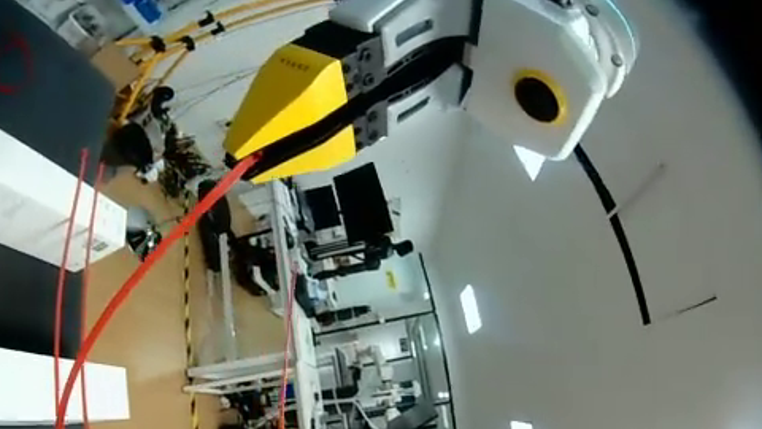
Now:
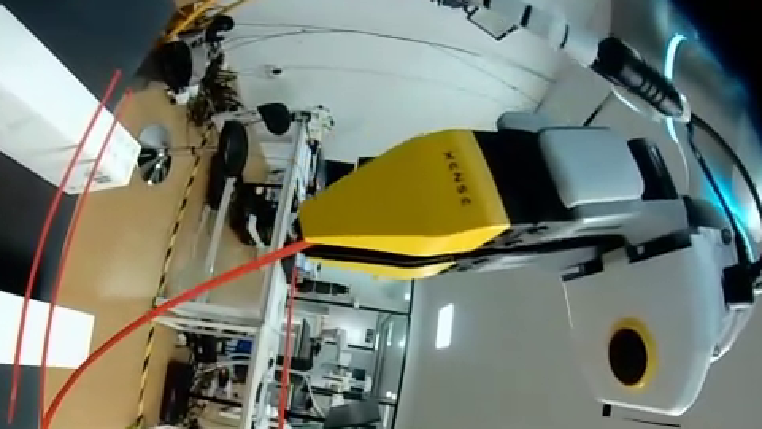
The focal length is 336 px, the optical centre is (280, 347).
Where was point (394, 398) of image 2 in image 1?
[447, 395]
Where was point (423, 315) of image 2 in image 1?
[447, 307]
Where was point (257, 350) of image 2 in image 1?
[299, 389]
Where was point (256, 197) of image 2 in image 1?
[253, 249]
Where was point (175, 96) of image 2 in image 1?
[144, 175]
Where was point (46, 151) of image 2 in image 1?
[43, 232]
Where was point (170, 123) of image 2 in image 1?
[149, 202]
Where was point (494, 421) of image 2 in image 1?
[547, 379]
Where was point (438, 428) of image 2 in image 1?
[498, 407]
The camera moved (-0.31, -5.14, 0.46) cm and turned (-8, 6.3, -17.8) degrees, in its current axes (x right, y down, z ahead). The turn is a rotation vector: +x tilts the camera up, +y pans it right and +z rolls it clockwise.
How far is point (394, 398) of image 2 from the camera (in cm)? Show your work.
Match in image 1: (447, 395)
Lens distortion: too large to triangulate
Depth ~ 577.3 cm
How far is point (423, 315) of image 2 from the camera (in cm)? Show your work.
Match in image 1: (447, 307)
Lens distortion: too large to triangulate
Depth ~ 547.2 cm
